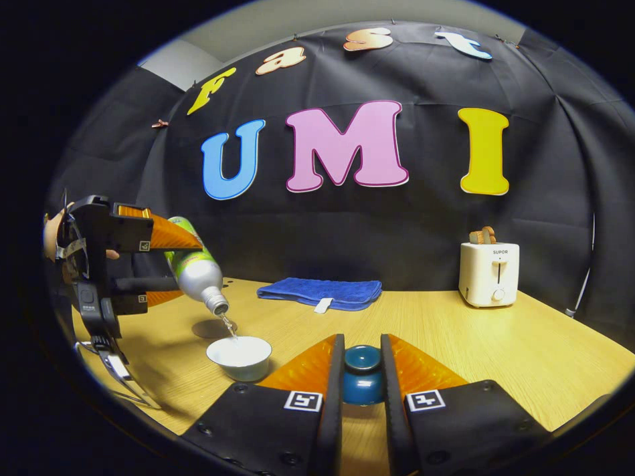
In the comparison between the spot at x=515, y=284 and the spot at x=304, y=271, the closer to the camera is the spot at x=515, y=284.
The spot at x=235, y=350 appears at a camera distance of 8.9 inches.
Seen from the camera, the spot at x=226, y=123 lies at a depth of 29.0 inches.
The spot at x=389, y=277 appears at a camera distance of 24.8 inches.
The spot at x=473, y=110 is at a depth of 15.4 inches.
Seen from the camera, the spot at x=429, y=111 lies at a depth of 18.3 inches.
